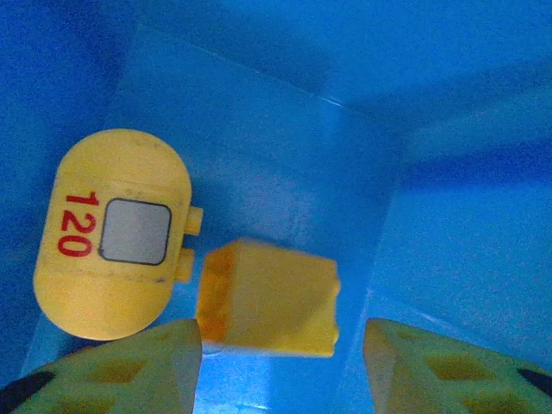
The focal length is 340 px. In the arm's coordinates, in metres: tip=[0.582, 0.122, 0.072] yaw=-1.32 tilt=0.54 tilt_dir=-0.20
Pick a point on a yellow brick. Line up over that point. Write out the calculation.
Yellow brick: pixel (269, 297)
Where the gripper would land: (273, 324)
Offset right in the image ~ -0.001 m
Offset up in the image ~ 0.008 m
Image right, in the arm's axes = (cos(yaw), sin(yaw)) = (cos(-1.32), sin(-1.32)) = (0.248, -0.969)
Image up, in the arm's axes = (-sin(yaw), cos(yaw)) = (0.969, 0.248)
Move = offset right * image right + offset up * image up = -0.001 * (0.248, -0.969) + 0.008 * (0.969, 0.248) = (0.008, 0.003) m
New position = tip + move = (0.582, 0.122) + (0.008, 0.003) = (0.590, 0.125) m
Distance to move = sqrt(0.008**2 + 0.003**2) = 0.009 m
Lined up before the move (within 0.02 m)? 0.009 < 0.02, so yes
